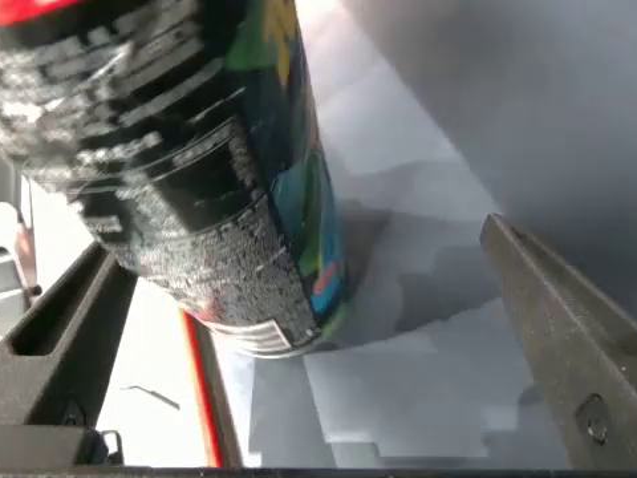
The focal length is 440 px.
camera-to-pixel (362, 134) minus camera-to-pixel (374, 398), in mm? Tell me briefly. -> About 62 mm further away.
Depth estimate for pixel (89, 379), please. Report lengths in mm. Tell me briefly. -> Roughly 81 mm.
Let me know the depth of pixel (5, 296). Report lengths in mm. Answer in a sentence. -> The depth is 343 mm.
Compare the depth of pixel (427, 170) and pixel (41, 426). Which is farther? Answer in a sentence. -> Pixel (427, 170) lies farther out.
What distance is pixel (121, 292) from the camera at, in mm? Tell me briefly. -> About 99 mm.
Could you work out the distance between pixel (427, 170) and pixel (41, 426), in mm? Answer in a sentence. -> That's roughly 176 mm.
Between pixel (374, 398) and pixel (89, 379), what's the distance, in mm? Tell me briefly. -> Roughly 99 mm.
